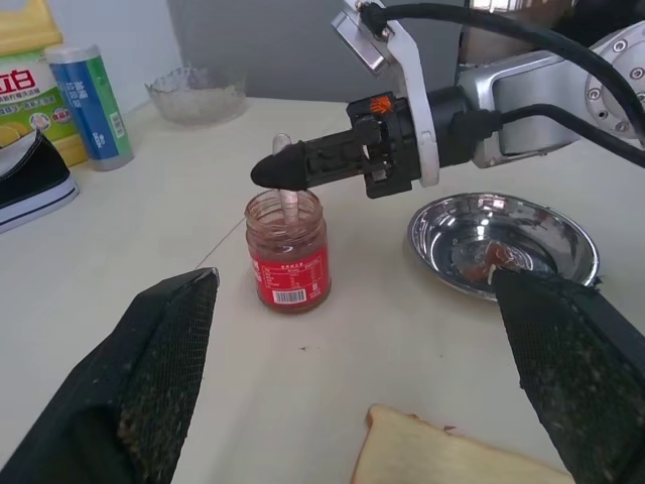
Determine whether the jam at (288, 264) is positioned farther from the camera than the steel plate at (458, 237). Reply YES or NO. NO.
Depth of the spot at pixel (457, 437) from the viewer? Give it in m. 0.208 m.
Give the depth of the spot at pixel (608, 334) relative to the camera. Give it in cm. 6.2 cm.
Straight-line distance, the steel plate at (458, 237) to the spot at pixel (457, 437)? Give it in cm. 18.1 cm.
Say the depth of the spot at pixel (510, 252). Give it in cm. 32.6 cm.
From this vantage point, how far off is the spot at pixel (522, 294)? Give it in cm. 8.4 cm.
